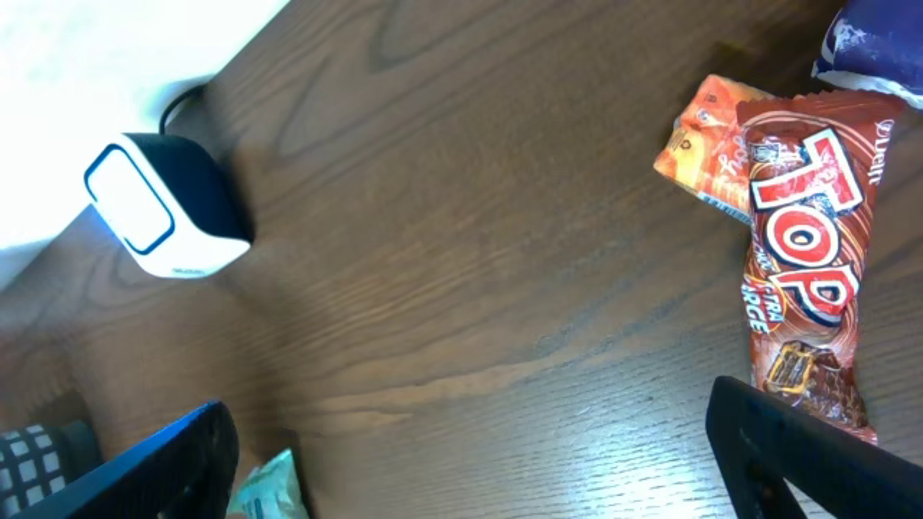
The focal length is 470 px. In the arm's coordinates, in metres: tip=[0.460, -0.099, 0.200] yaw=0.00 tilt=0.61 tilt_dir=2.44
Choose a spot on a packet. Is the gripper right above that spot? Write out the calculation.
Packet: pixel (818, 136)
Spot straight below the gripper: (625, 302)
Offset right in the picture ~ 0.081 m
Offset up in the picture ~ 0.080 m
Picture right, in the arm's axes = (cos(yaw), sin(yaw)) = (cos(0.00), sin(0.00)) = (1.000, 0.000)
Picture up, in the arm's axes = (-sin(yaw), cos(yaw)) = (0.000, 1.000)
Move = offset right * picture right + offset up * picture up = 0.081 * (1.000, 0.000) + 0.080 * (0.000, 1.000) = (0.081, 0.080) m
New position = tip + move = (0.460, -0.099) + (0.081, 0.080) = (0.541, -0.019) m
Distance to move = sqrt(0.081**2 + 0.080**2) = 0.114 m
Lined up (within 0.02 m)? 0.114 >= 0.02, so no
